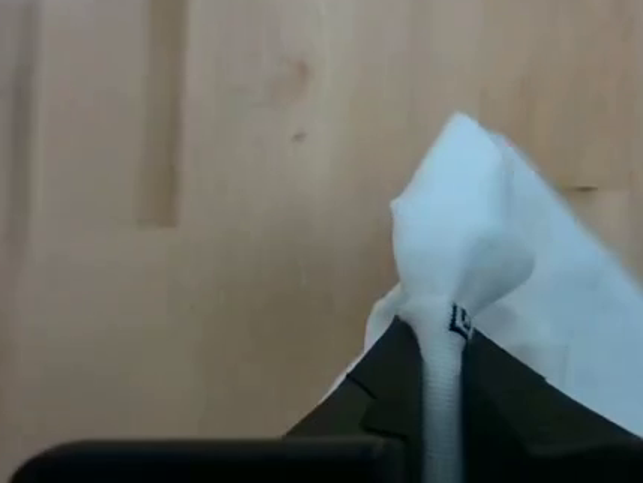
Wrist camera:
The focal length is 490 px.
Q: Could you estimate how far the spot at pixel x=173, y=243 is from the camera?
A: The camera is 15.1 centimeters from the spot at pixel x=173, y=243.
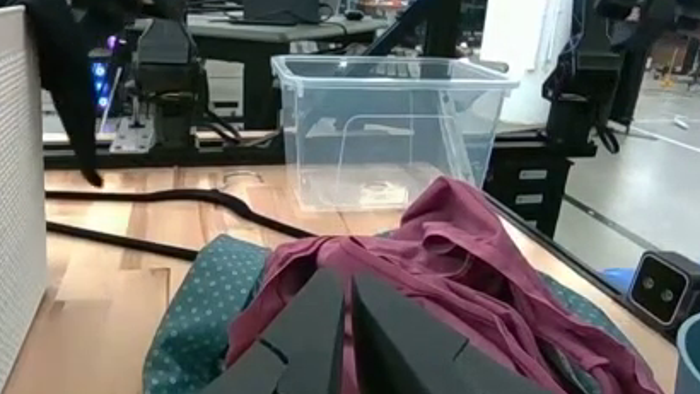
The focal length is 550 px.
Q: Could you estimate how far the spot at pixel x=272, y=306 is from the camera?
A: The camera is 26.0 centimeters from the spot at pixel x=272, y=306.
